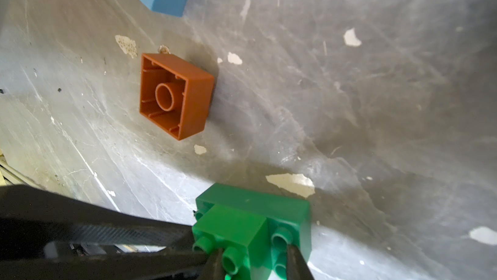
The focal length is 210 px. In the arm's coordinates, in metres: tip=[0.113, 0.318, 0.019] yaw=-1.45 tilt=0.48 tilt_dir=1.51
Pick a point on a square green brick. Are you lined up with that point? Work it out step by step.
Square green brick: pixel (229, 225)
Going straight down, the gripper lands at: (252, 258)
Gap right in the picture: about -0.009 m
Gap up in the picture: about 0.015 m
Picture right, in the arm's axes = (cos(yaw), sin(yaw)) = (cos(-1.45), sin(-1.45)) = (0.121, -0.993)
Picture up, in the arm's axes = (-sin(yaw), cos(yaw)) = (0.993, 0.121)
Move = gap right * picture right + gap up * picture up = -0.009 * (0.121, -0.993) + 0.015 * (0.993, 0.121) = (0.014, 0.011) m
Target = tip + move = (0.113, 0.318) + (0.014, 0.011) = (0.127, 0.329) m
Distance to move = sqrt(0.014^2 + 0.011^2) = 0.018 m
Lined up (within 0.02 m)? 0.018 < 0.02, so yes
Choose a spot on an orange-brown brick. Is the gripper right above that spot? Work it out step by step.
Orange-brown brick: pixel (174, 95)
Going straight down, the gripper lands at: (252, 258)
Gap right in the picture: about -0.046 m
Gap up in the picture: about 0.064 m
Picture right, in the arm's axes = (cos(yaw), sin(yaw)) = (cos(-1.45), sin(-1.45)) = (0.121, -0.993)
Picture up, in the arm's axes = (-sin(yaw), cos(yaw)) = (0.993, 0.121)
Move = gap right * picture right + gap up * picture up = -0.046 * (0.121, -0.993) + 0.064 * (0.993, 0.121) = (0.058, 0.053) m
Target = tip + move = (0.113, 0.318) + (0.058, 0.053) = (0.171, 0.371) m
Distance to move = sqrt(0.058^2 + 0.053^2) = 0.079 m
Lined up (within 0.02 m)? 0.079 >= 0.02, so no
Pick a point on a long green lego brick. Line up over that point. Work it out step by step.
Long green lego brick: pixel (287, 206)
Going straight down, the gripper lands at: (252, 258)
Gap right in the picture: about 0.011 m
Gap up in the picture: about 0.021 m
Picture right, in the arm's axes = (cos(yaw), sin(yaw)) = (cos(-1.45), sin(-1.45)) = (0.121, -0.993)
Picture up, in the arm's axes = (-sin(yaw), cos(yaw)) = (0.993, 0.121)
Move = gap right * picture right + gap up * picture up = 0.011 * (0.121, -0.993) + 0.021 * (0.993, 0.121) = (0.022, -0.008) m
Target = tip + move = (0.113, 0.318) + (0.022, -0.008) = (0.135, 0.310) m
Distance to move = sqrt(0.022^2 + (-0.008)^2) = 0.023 m
Lined up before the move (within 0.02 m)? 0.023 >= 0.02, so no
